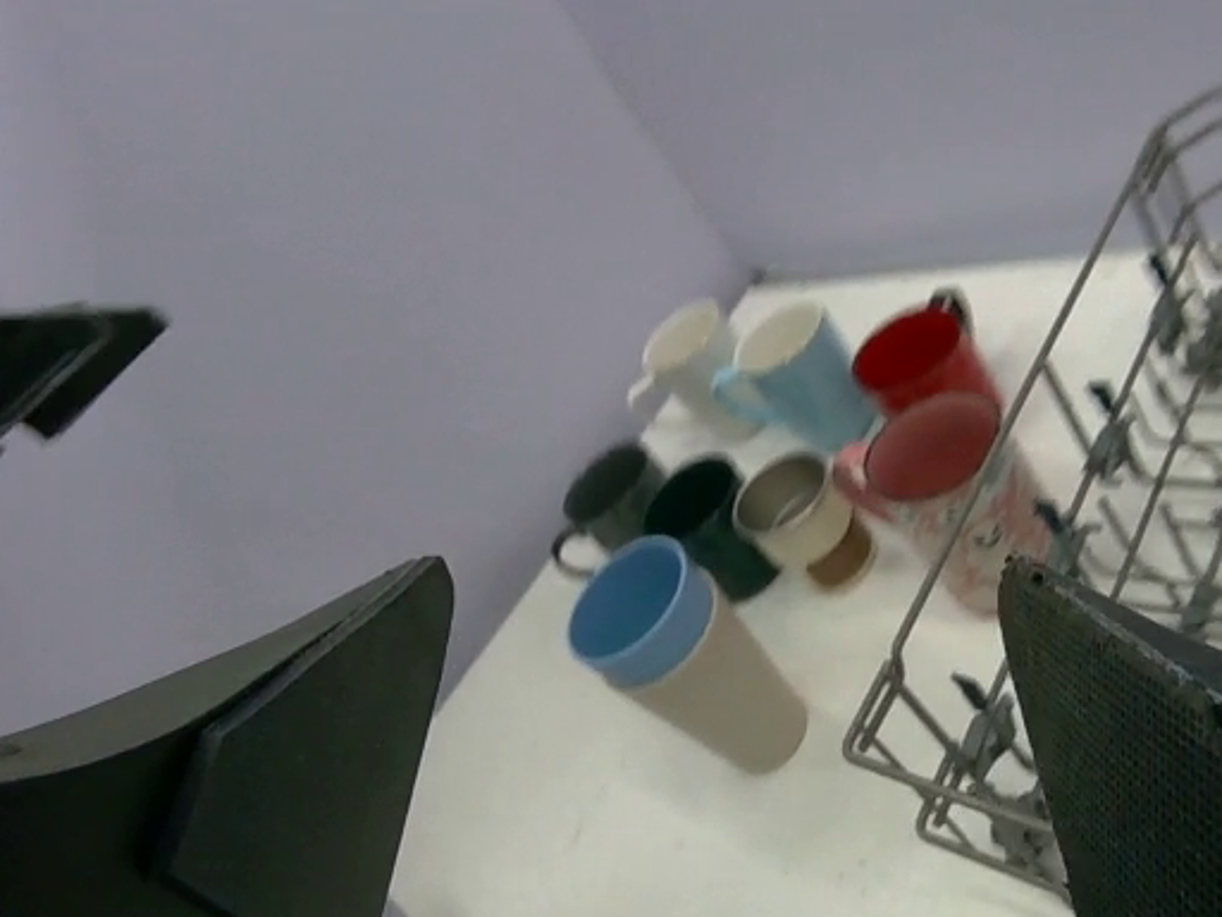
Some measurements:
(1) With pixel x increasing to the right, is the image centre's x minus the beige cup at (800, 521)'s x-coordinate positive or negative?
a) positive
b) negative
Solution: b) negative
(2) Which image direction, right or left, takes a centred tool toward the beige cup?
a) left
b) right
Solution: b) right
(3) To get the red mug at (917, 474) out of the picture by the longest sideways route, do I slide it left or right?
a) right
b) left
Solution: b) left
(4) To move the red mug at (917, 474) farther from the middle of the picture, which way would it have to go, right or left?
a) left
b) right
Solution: b) right
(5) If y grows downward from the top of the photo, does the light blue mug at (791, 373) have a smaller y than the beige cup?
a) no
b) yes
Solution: b) yes
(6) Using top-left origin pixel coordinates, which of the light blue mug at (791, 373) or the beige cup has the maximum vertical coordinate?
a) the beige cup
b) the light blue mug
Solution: a) the beige cup
